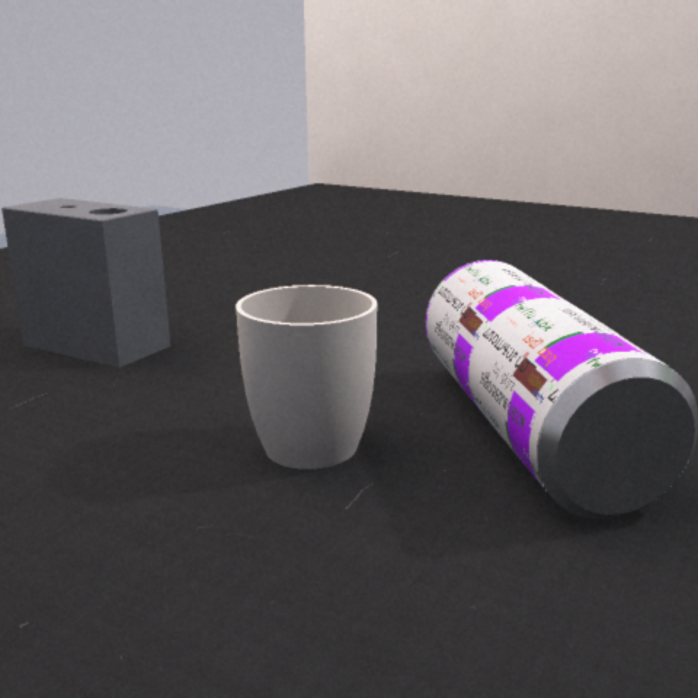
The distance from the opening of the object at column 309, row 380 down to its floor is 4.8 cm.
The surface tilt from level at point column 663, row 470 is 90 degrees.
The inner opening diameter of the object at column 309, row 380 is 4.5 cm.
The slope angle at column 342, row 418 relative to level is 80 degrees.
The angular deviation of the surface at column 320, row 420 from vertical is 10 degrees.
